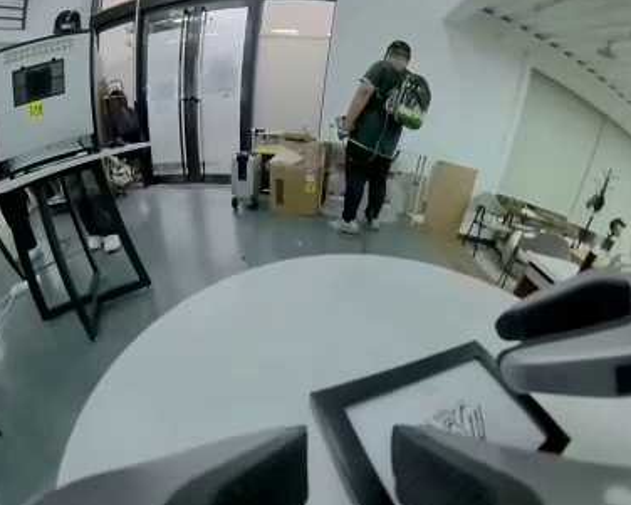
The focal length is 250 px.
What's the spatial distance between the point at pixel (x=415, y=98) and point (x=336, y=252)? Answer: 1.35m
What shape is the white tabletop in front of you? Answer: Round
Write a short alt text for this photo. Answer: A robot gripper reaches over a white table with a black picture frame on it, while a person stands near boxes in the background.
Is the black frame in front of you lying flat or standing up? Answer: Lying flat
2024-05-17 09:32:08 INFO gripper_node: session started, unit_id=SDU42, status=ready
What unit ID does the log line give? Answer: SDU42
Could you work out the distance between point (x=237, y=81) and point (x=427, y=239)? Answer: 3.09m
